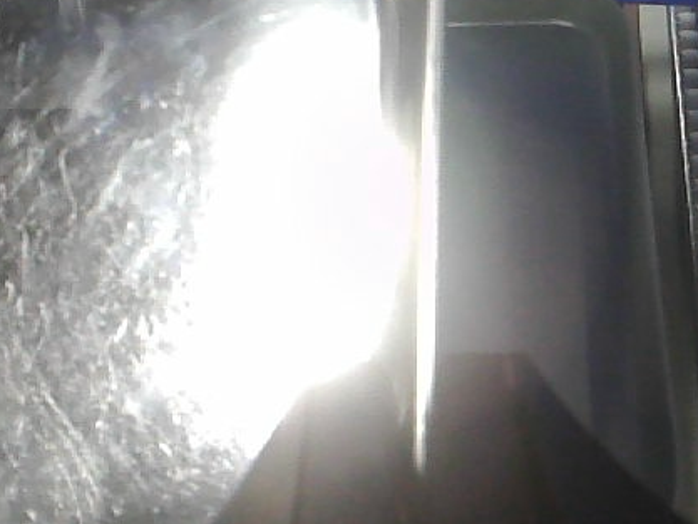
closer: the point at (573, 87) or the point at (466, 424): point at (466, 424)
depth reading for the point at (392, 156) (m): 0.182
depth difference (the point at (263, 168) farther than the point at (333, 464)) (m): 0.100
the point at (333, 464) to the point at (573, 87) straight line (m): 0.307
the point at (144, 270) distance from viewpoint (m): 0.190
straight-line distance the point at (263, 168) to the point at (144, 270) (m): 0.035
